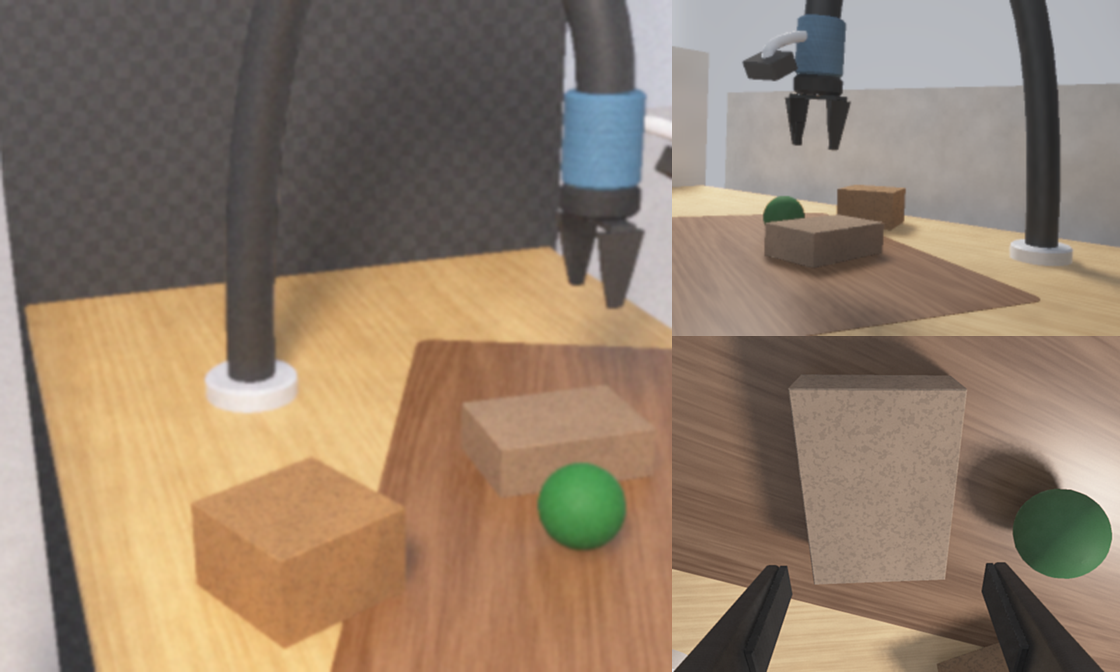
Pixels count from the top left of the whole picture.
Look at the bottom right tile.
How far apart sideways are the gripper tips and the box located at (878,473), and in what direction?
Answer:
left by 0.5cm
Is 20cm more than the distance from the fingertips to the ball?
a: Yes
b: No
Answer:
a
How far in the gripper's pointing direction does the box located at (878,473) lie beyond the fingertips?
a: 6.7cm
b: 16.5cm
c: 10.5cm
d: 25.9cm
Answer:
c
